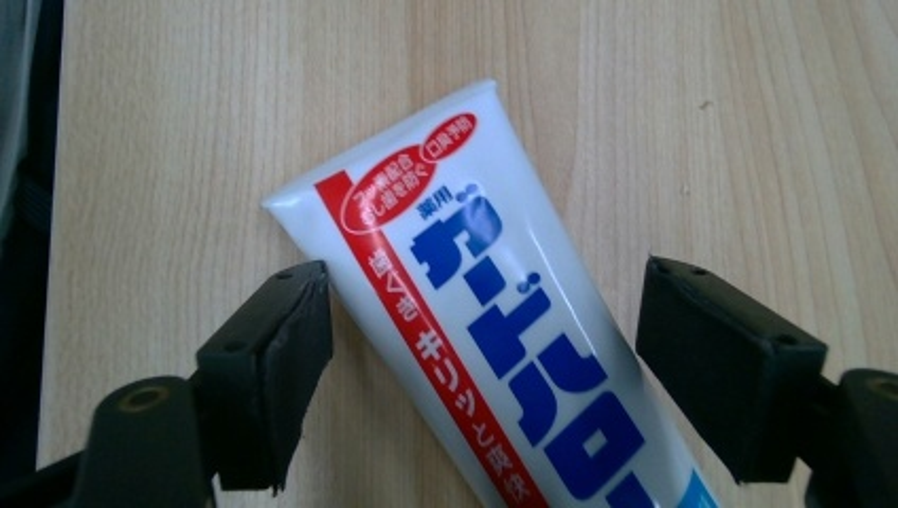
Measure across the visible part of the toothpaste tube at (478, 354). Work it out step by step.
Actual size ≈ 4.6 cm
Edge pixels: (409, 391), (596, 292)
Apparent size = sqrt((596 - 409)^2 + (391 - 292)^2) = 212 px
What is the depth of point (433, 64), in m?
0.122
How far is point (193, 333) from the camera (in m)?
0.106
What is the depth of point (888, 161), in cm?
13.9
